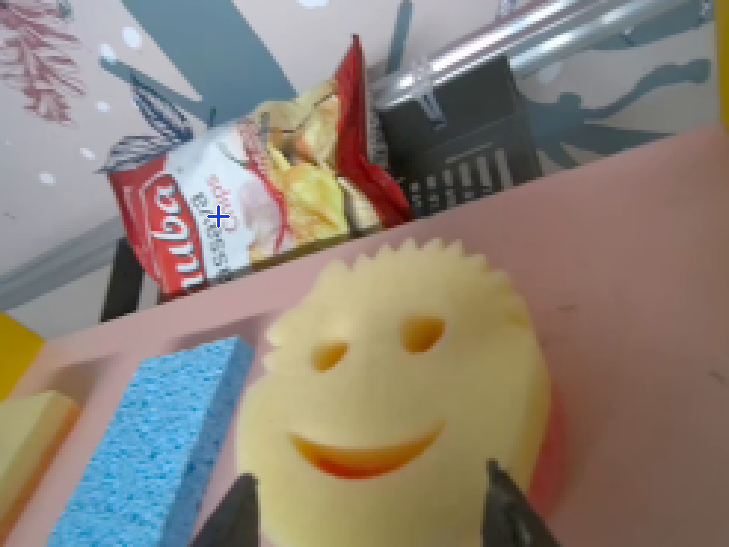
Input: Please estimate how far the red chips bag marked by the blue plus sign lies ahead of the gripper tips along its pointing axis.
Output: 10.2 inches
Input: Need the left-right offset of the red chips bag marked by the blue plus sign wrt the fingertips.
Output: 4.8 inches left
